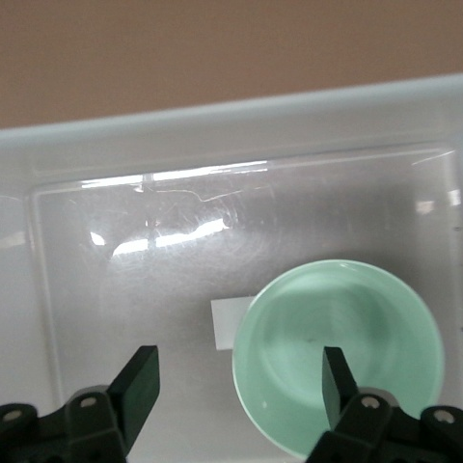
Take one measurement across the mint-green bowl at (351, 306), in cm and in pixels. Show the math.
Actual span ≈ 12.1 cm
Opposite edges: (236, 385), (431, 315)
Span in pixels = √((431 - 236)² + (385 - 315)²) = 207 px
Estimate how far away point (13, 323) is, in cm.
24.7
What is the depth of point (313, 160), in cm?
25.2
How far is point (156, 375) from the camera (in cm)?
15.5
